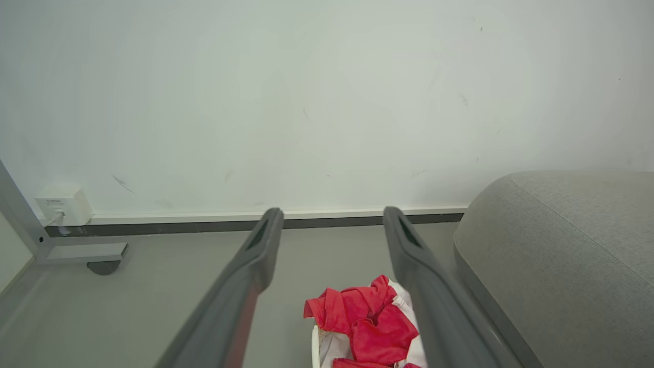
How far into the scene is the point at (416,63), counting from the camera (centimeters)? Just the number.
60.0
Next: the point at (313,150) or the point at (582,333), which is closer to the camera?
point at (582,333)
how far is it the point at (313,150) to the point at (416,63)
Use centimeters. Just the number.
33.2
Estimate how far from the lens the point at (51,130) is. Use centimeters. Just the number.
53.5
Would you say the point at (170,189) is behind the point at (537,344), depth-wise, from the camera's view? True or false?
True
what is distance of the point at (120,273) to the camera
Use centimeters. Just the number.
61.1
What is the distance between the point at (582,333) and the point at (51,130), measured point to point (centimeters)? Just the number.
110.7
